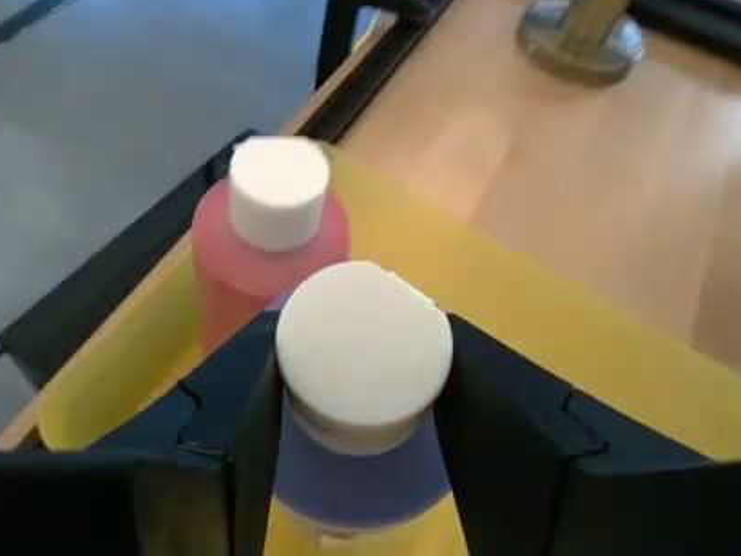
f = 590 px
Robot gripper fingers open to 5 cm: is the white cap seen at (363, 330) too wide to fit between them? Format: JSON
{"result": false}
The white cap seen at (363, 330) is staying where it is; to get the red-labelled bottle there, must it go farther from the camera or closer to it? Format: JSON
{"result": "closer"}
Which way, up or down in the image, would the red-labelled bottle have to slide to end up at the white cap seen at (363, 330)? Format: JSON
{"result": "down"}
